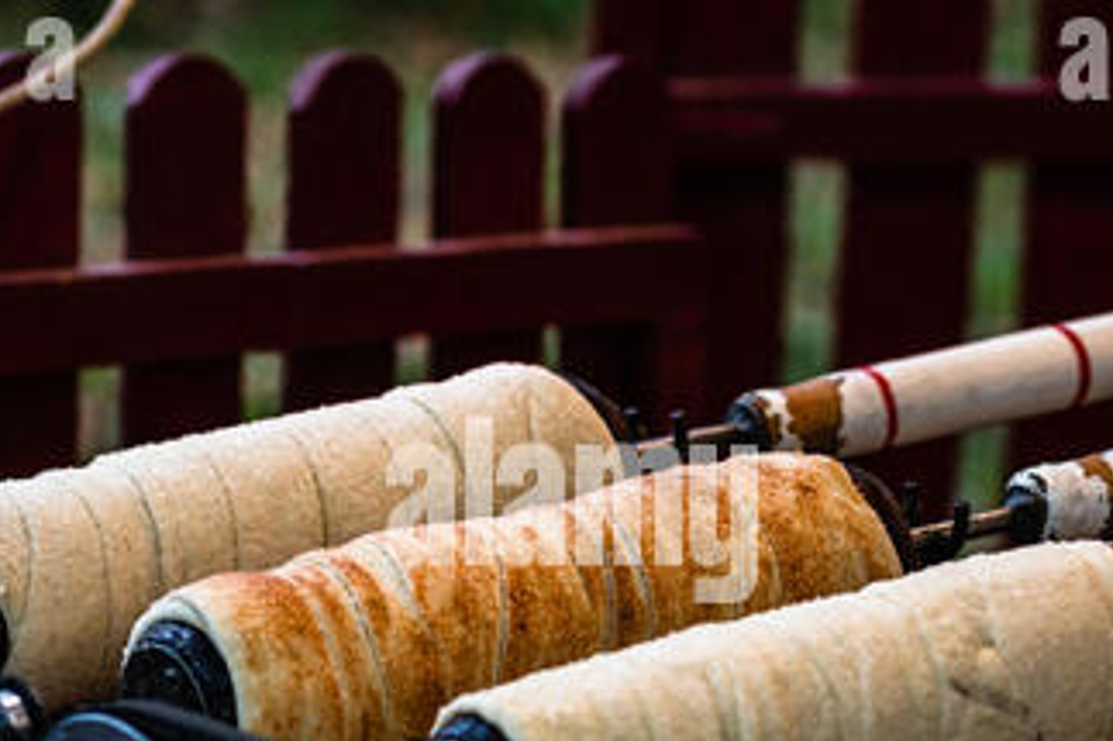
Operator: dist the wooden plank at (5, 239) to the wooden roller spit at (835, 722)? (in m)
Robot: approx 1.12 m
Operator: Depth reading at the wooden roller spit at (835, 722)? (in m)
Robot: About 1.57 m from the camera.
